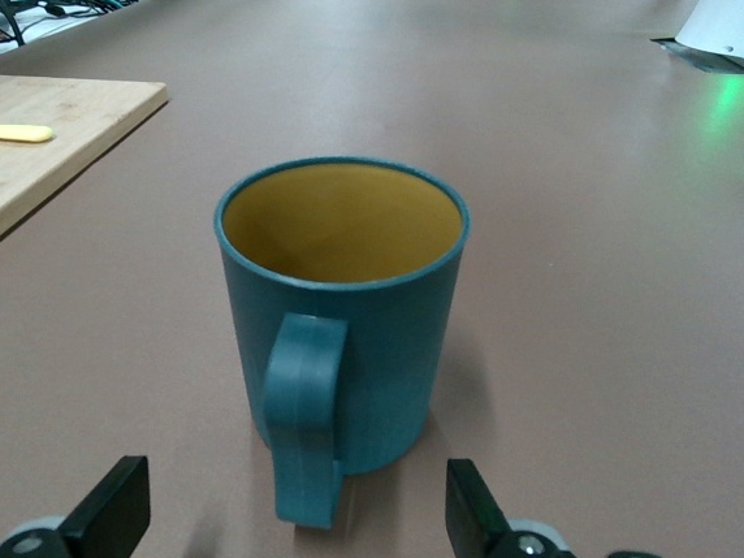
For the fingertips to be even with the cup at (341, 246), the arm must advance 2 inches.
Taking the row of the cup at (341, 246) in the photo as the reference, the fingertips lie below it.
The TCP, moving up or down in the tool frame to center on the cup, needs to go 3 inches up.
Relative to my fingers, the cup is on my right.
